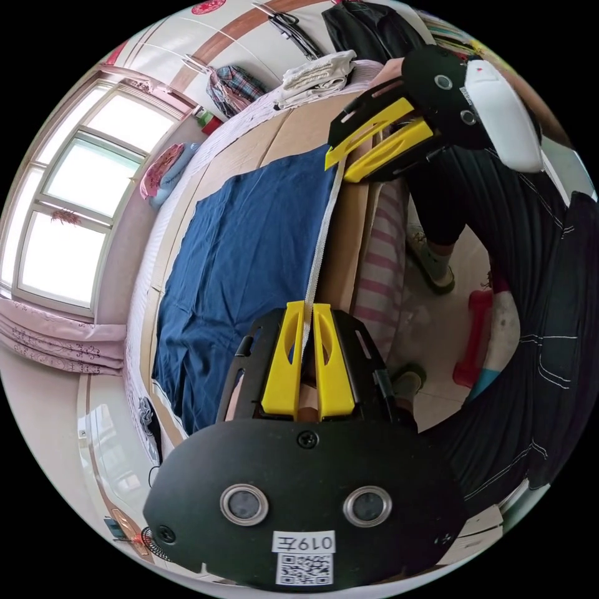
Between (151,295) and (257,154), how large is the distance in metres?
1.460

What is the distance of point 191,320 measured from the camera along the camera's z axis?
2.018ft

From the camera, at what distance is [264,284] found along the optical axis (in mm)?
477

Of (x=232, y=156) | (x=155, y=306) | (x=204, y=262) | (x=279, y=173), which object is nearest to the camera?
(x=279, y=173)

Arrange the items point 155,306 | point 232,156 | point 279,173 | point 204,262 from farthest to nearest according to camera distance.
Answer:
1. point 155,306
2. point 232,156
3. point 204,262
4. point 279,173

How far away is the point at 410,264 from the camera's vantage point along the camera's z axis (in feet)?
3.992

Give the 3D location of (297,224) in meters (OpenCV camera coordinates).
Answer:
(-0.014, -0.216, 0.444)

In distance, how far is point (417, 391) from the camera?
1000mm

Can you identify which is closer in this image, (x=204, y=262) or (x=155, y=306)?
(x=204, y=262)

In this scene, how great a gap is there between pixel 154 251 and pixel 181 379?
2.021m

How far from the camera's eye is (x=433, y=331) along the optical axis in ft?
3.484

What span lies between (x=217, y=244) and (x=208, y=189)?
2.285 feet

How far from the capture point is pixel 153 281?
50.71 inches

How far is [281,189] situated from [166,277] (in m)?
1.099

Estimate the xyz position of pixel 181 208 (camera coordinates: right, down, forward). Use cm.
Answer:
(-112.5, -89.2, 125.0)

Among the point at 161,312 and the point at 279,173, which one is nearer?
the point at 279,173

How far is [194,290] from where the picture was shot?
676 mm

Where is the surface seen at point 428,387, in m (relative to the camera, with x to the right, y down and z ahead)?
(0.914, 0.599, 1.004)

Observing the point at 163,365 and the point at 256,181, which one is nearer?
the point at 256,181

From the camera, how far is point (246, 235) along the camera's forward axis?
0.555 metres

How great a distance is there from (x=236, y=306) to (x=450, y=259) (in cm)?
147.3

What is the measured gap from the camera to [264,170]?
21.95 inches

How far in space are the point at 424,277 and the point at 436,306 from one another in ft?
0.774
